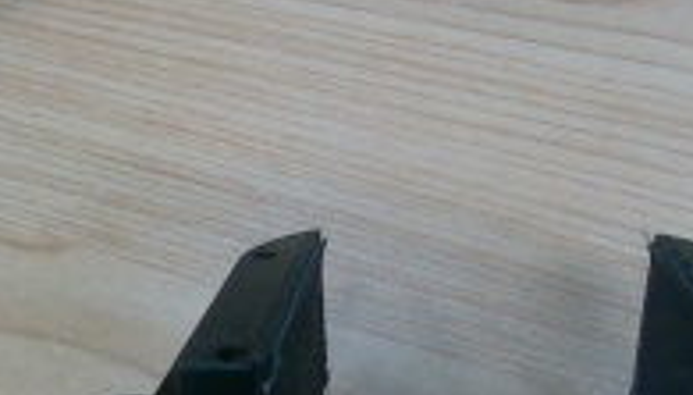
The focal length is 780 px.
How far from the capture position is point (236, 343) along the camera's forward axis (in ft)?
0.237

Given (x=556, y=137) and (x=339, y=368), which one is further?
(x=556, y=137)

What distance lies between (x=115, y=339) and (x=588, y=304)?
77 millimetres

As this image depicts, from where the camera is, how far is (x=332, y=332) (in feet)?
0.407

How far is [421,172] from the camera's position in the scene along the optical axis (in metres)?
0.141

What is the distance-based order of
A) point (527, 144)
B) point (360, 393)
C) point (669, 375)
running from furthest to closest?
point (527, 144)
point (360, 393)
point (669, 375)

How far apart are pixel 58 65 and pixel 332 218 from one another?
67 millimetres

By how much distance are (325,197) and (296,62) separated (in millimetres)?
34

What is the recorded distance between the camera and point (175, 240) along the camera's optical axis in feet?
0.446

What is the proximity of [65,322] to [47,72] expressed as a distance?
57 mm

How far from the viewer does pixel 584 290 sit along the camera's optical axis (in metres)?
0.125

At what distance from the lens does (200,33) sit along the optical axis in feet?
0.541

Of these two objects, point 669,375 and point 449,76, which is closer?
point 669,375

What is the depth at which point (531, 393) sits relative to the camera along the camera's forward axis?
0.379ft

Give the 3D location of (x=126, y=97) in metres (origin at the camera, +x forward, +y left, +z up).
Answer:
(0.155, 0.042, 0.019)

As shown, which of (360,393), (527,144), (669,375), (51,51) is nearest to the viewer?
(669,375)

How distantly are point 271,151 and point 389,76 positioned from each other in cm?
2.9

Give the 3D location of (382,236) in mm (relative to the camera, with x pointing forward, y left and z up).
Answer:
(134, -6, -7)

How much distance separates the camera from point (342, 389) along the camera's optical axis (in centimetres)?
11.8

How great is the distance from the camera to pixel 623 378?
11.6cm

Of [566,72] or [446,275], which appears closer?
[446,275]

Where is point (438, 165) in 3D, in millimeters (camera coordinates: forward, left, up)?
(142, -17, 6)
